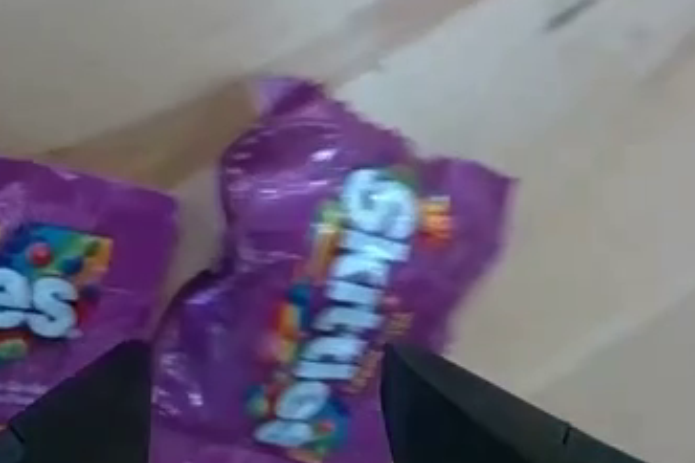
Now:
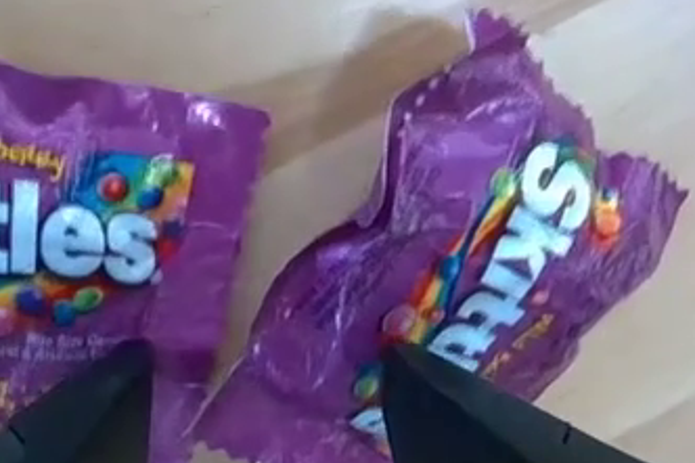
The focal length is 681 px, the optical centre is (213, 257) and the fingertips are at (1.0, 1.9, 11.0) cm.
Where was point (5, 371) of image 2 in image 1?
out of view
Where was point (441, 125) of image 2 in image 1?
[264, 172]
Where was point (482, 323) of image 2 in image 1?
[345, 332]
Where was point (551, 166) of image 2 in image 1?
[370, 187]
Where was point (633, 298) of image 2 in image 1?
[485, 283]
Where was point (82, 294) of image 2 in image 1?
[6, 344]
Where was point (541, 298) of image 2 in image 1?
[394, 301]
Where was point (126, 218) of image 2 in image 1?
[50, 281]
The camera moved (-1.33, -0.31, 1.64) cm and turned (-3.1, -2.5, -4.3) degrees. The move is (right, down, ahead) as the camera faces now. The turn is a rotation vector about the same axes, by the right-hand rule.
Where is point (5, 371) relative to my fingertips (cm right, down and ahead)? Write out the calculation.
In image 1: out of view, so can't triangulate
Depth by eye ≈ 10.6 cm
Right of the camera = (x - centre x) * depth / focal length = (5 - 213) * 10.6 / 681 = -3.2 cm
Down from the camera = (y - centre y) * depth / focal length = (371 - 257) * 10.6 / 681 = 1.8 cm
Offset = (right, down, depth) - fingertips = (-3.2, 1.8, 10.6) - (1.0, 1.9, 11.0) = (-4.2, -0.1, -0.4) cm
Between the fingers? maybe
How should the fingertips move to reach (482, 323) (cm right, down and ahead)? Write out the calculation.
In image 1: (345, 332)
Lens distortion: small
Without the rotation = (345, 332) rotated by (3.1, 2.5, 4.3) degrees = (371, 306)
Parallax in x = 371 - 482 = -111 px
Pixels from centre = 371 - 213 = 158 px
Depth = (focal length * move right - pixels from centre * move ahead) / parallax = (681 * (-1.33) - 158 * 1.64) / (-111) = (-905.73 - 259.12) / (-111) = -1164.85 / (-111) = 10.5 cm
Right of the camera = (x - centre x) * depth / focal length = (482 - 213) * 10.5 / 681 = 4.1 cm
Down from the camera = (y - centre y) * depth / focal length = (323 - 257) * 10.5 / 681 = 1.0 cm
Offset = (right, down, depth) - fingertips = (4.1, 1.0, 10.5) - (1.0, 1.9, 11.0) = (3.1, -0.9, -0.5) cm
Between the fingers? maybe
